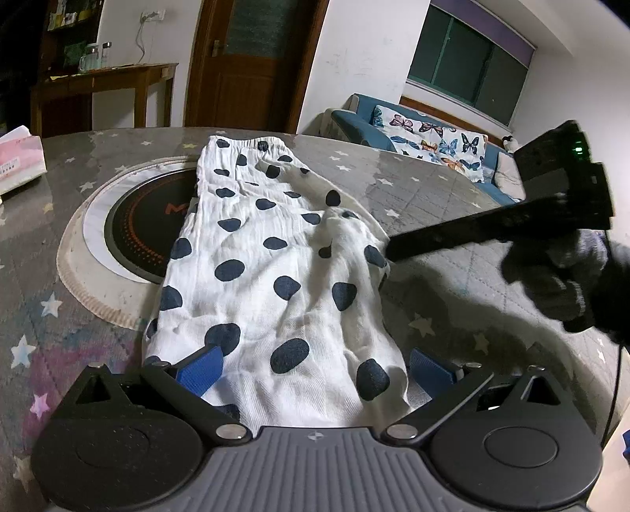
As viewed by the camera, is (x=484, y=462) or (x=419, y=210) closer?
(x=484, y=462)

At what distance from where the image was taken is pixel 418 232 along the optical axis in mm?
191

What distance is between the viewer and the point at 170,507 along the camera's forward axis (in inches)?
1.33

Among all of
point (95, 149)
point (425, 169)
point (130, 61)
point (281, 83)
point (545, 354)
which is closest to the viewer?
point (545, 354)

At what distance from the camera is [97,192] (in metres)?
0.26

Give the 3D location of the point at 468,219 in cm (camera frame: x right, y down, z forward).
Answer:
(9.7, -3.7, 16.8)

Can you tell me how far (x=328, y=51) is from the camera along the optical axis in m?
1.67

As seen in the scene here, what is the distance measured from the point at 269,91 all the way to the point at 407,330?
238.3 cm

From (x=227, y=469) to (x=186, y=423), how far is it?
0.02 meters

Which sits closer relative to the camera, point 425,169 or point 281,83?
point 425,169

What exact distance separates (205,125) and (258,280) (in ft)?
7.75

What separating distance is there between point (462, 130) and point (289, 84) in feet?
4.92

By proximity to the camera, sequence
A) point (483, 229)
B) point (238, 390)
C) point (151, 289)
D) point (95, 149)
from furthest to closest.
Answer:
point (95, 149) > point (151, 289) > point (483, 229) > point (238, 390)

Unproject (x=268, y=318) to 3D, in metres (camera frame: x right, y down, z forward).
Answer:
(-0.029, 0.025, 0.172)

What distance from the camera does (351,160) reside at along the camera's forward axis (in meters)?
0.50

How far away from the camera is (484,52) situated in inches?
87.93

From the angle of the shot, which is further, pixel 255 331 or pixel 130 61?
pixel 130 61

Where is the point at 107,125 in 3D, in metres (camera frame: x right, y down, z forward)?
(-1.609, -1.166, 1.596)

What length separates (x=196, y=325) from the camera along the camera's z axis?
152mm

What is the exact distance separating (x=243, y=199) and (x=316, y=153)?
259mm

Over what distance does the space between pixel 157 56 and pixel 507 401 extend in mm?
2387

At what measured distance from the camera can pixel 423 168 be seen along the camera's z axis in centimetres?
59.8

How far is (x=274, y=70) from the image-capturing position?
1.88 m
